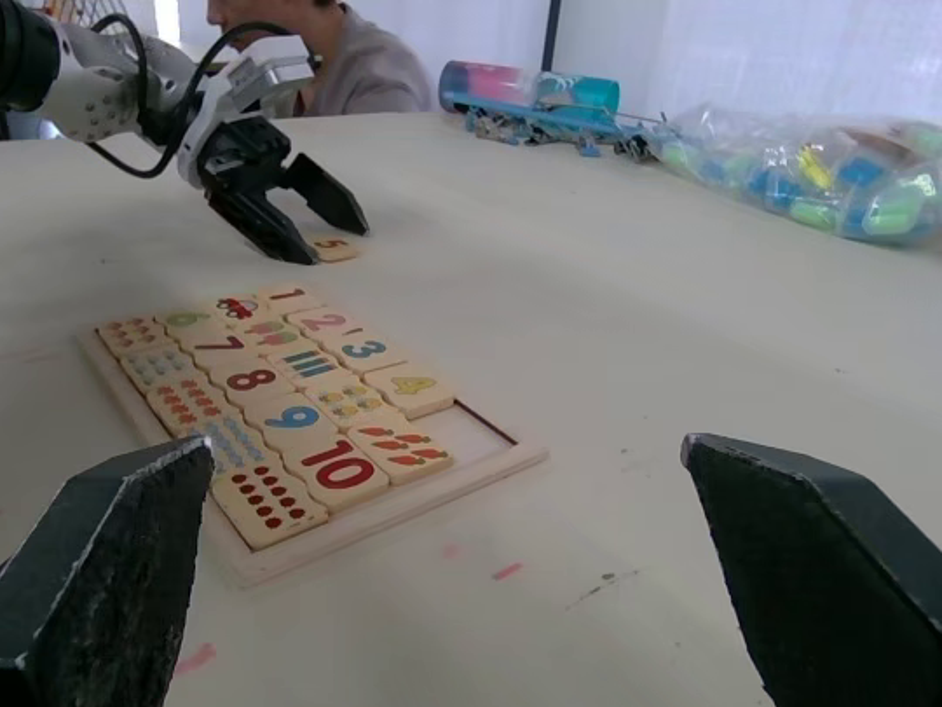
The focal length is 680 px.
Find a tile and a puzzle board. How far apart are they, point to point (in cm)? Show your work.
Tile: at (269, 505), depth ≈ 22.7 cm
Puzzle board: at (342, 437), depth ≈ 26.2 cm
Gap across the image ≈ 3.1 cm
Depth gap = 26.2 − 22.7 = 3.5 cm
Total distance = √(gap across the image² + depth gap²) = √(3.1² + 3.5²) = 4.7 cm
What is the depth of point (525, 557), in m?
0.217
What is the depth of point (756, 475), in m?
0.082
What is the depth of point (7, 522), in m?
0.222
